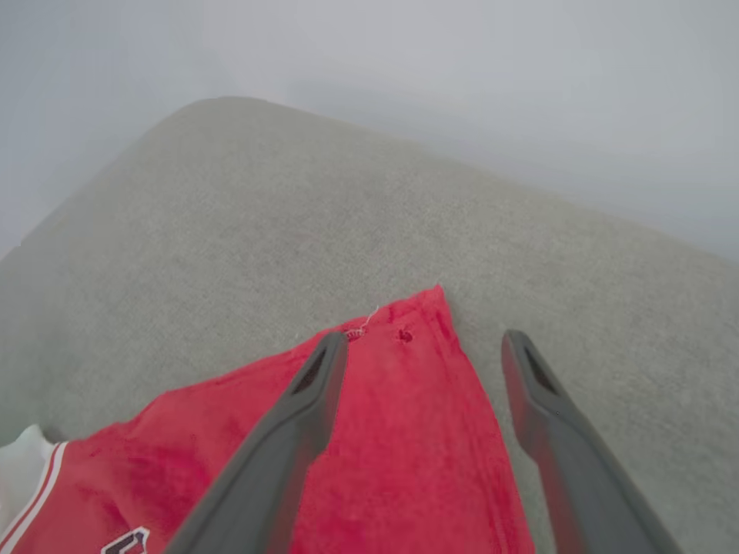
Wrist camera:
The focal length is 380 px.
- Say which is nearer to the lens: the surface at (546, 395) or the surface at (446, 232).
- The surface at (546, 395) is closest.
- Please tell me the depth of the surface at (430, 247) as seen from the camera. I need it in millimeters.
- I'd say 289 mm.
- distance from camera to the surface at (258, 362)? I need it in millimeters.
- I'd estimate 266 mm.
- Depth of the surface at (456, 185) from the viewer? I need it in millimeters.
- The depth is 322 mm.
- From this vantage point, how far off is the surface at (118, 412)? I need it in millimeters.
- 285 mm or so.
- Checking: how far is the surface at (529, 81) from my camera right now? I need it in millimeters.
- About 357 mm from the camera.
